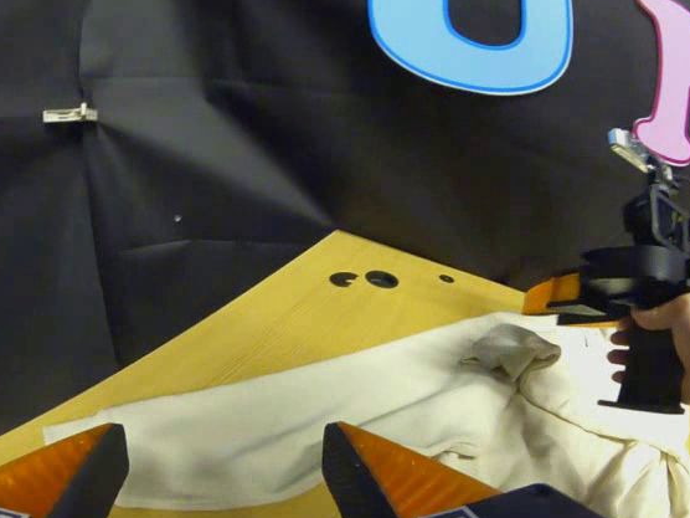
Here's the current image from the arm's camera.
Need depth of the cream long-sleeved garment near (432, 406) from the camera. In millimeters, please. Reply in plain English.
The depth is 369 millimetres.

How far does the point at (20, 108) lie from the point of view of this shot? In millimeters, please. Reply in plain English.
Roughly 416 millimetres.

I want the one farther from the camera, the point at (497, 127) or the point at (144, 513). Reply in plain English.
The point at (497, 127) is farther.

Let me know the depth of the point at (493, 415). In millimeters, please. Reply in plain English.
The camera is 365 millimetres from the point at (493, 415).

